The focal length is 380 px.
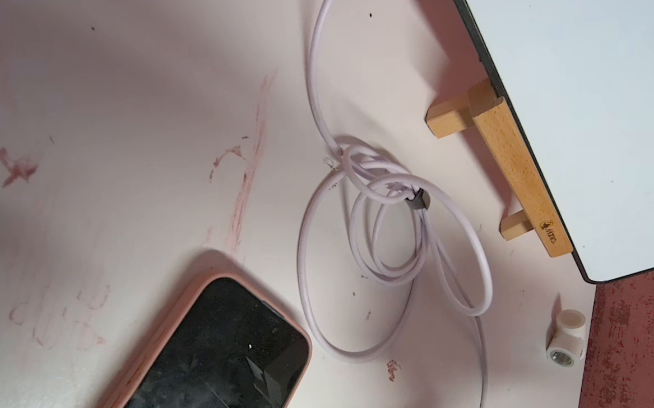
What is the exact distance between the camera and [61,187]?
5.35 inches

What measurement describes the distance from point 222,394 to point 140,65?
13.1 centimetres

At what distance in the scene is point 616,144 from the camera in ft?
0.880

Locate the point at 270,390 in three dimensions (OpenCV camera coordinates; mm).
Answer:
(-27, 86, 178)

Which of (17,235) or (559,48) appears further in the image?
(559,48)

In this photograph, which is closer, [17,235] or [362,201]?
[17,235]

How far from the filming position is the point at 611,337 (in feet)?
2.179

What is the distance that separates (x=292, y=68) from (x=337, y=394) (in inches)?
7.00

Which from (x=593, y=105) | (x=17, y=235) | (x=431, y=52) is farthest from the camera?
(x=431, y=52)

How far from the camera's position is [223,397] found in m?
0.162

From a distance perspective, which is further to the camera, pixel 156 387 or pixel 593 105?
pixel 593 105

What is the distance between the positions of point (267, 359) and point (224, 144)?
0.096m

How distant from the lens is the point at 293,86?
0.203 metres

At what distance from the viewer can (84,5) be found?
0.471 ft

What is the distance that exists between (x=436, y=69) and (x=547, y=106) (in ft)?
0.271

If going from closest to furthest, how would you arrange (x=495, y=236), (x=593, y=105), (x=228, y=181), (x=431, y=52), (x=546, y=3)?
(x=228, y=181) → (x=546, y=3) → (x=593, y=105) → (x=431, y=52) → (x=495, y=236)

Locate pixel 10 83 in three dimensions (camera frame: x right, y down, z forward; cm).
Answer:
(-10.0, -3.5, 12.9)

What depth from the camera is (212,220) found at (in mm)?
172

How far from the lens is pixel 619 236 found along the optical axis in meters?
0.347

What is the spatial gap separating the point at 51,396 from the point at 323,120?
0.166 meters

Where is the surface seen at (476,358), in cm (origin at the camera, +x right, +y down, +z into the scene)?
(14.5, 14.1, 34.6)

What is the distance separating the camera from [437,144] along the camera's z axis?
0.295 metres

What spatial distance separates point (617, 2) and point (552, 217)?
15.5cm
